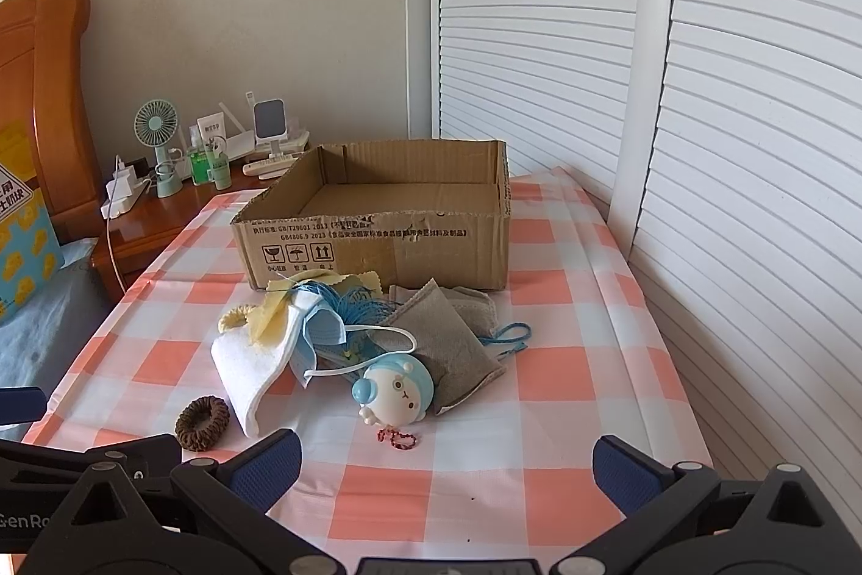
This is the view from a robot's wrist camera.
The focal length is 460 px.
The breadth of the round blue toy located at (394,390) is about 5 centimeters.
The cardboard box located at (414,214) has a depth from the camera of 35 centimeters.
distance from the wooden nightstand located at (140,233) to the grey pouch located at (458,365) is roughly 69 centimeters
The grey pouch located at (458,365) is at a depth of 30 centimeters.
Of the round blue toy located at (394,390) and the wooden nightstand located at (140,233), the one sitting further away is the wooden nightstand.
